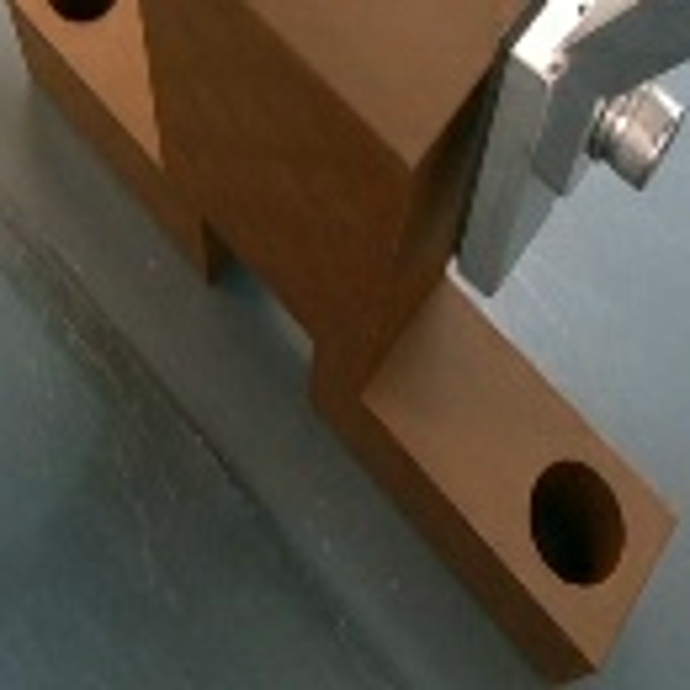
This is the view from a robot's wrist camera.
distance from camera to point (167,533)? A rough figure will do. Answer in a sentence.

The range from the camera to point (167,533) is 166 mm.

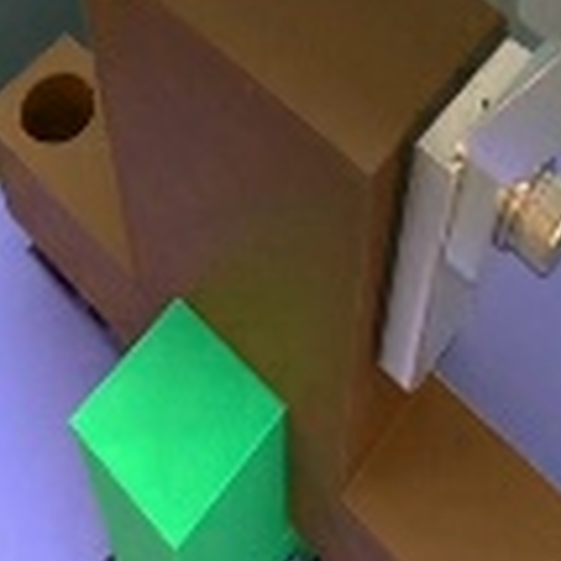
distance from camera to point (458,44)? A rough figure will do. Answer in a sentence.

The range from the camera to point (458,44) is 117 mm.

